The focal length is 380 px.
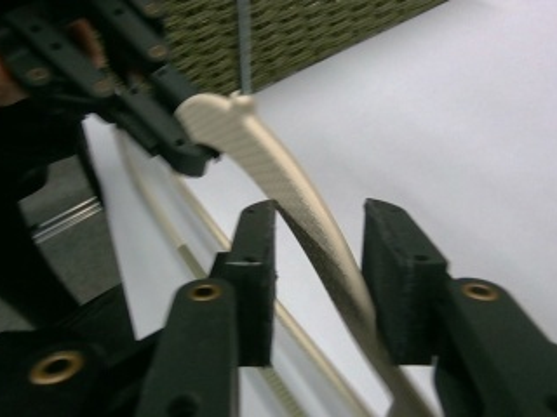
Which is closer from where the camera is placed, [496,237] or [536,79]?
[496,237]

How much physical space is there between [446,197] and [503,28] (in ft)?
0.724

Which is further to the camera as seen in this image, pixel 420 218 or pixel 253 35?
pixel 253 35

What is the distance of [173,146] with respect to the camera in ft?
0.482

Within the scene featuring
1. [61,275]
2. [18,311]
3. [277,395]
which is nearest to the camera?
[277,395]

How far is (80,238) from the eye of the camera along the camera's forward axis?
1.208 metres

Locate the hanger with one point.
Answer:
(286, 186)

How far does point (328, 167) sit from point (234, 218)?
0.261ft

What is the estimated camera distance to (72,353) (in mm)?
61

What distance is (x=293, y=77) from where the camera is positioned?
1.242 feet

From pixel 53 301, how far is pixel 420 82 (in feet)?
1.652

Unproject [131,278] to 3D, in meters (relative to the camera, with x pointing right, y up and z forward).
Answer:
(-0.100, -0.048, 0.261)

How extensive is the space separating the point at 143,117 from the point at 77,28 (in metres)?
0.067

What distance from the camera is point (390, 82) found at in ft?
1.101

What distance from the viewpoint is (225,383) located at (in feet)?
0.165

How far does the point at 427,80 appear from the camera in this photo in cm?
32.4

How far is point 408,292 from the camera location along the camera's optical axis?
73 mm

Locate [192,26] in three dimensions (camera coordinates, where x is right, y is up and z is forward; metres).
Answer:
(-0.071, 0.150, 0.312)
